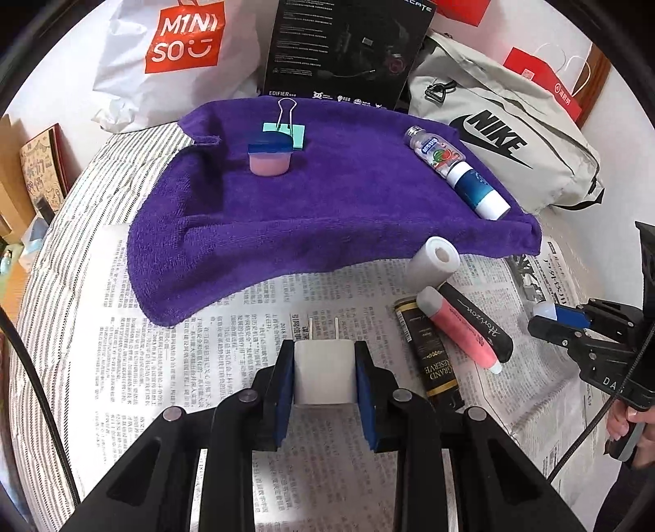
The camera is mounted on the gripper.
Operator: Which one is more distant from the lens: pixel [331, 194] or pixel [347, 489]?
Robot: Pixel [331, 194], I'd say.
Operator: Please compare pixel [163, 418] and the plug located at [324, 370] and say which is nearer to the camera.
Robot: That's pixel [163, 418].
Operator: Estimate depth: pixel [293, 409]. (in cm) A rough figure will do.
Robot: Roughly 12 centimeters.
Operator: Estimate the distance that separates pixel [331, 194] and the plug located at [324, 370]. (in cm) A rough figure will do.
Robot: roughly 14 centimeters
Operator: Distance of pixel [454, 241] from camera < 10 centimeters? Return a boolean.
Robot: False
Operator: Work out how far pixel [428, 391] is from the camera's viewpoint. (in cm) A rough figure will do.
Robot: Pixel [428, 391] sits about 13 centimeters away.
